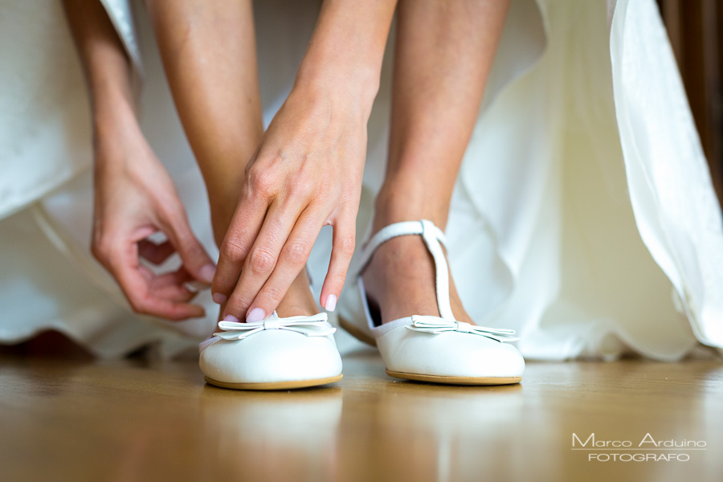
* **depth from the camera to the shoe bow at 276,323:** 49 centimetres
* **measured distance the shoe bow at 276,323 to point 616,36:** 31 centimetres
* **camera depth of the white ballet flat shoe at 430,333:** 52 centimetres
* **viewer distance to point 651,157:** 62 centimetres
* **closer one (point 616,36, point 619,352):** Point 616,36
